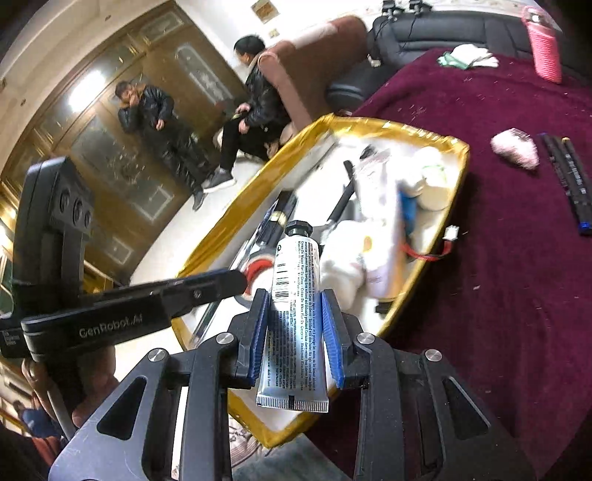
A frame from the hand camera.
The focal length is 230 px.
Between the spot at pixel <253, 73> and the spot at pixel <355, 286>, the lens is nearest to the spot at pixel <355, 286>.
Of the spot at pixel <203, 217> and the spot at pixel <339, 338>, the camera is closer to the spot at pixel <339, 338>.
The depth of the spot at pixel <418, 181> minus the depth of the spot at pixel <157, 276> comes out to -1861 mm.
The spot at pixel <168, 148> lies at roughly 2190 mm from the camera.
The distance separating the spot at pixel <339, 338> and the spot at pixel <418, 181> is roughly 132 mm.
